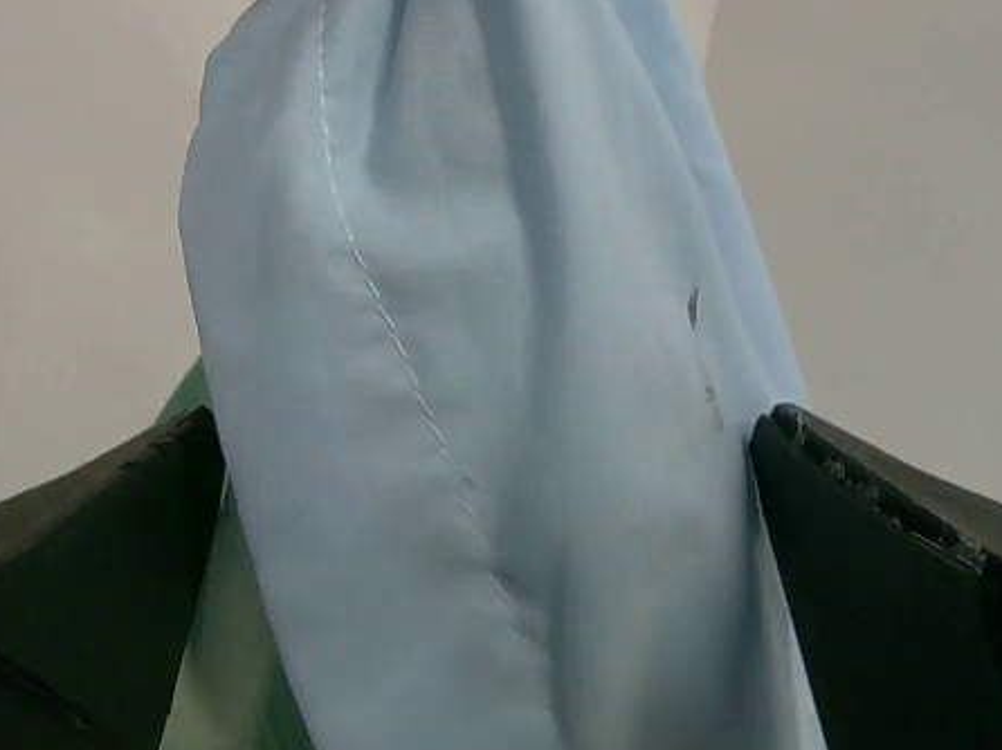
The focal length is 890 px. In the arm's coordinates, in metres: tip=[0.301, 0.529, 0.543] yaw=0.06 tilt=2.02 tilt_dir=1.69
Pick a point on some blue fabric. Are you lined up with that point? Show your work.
Blue fabric: pixel (497, 344)
Spot straight below the gripper: (488, 427)
Gap right in the image ≈ -0.001 m
Gap up in the image ≈ -0.018 m, ignoring height (the point only appears above the landing spot because of the viewpoint)
Image right, in the arm's axes = (cos(yaw), sin(yaw)) = (cos(0.06), sin(0.06)) = (0.998, 0.060)
Image up, in the arm's axes = (-sin(yaw), cos(yaw)) = (-0.060, 0.998)
Move = gap right * image right + gap up * image up = -0.001 * (0.998, 0.060) + (-0.018) * (-0.060, 0.998) = (0.000, -0.018) m
Goal = tip + move = (0.301, 0.529) + (0.000, -0.018) = (0.301, 0.511) m
Distance to move = sqrt(0.000^2 + (-0.018)^2) = 0.018 m
Lined up (within 0.02 m)? 0.018 < 0.02, so yes
